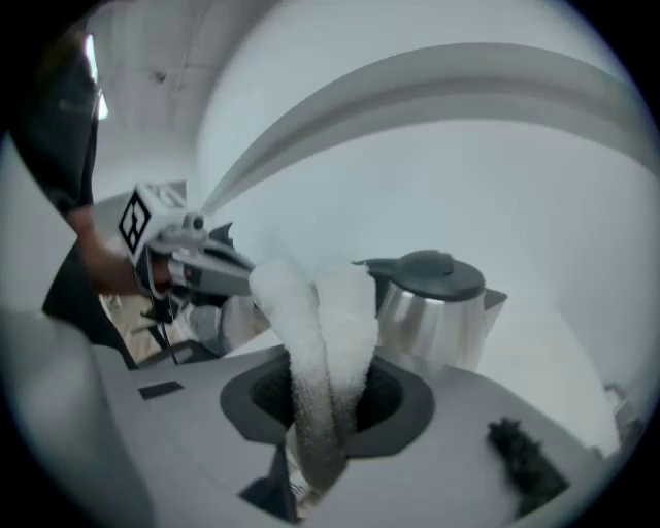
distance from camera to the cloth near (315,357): 7.1 cm
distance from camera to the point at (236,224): 159.4 cm
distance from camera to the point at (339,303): 7.7 cm
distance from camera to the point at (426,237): 46.8 cm
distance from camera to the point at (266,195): 101.7 cm
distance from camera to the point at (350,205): 62.2 cm
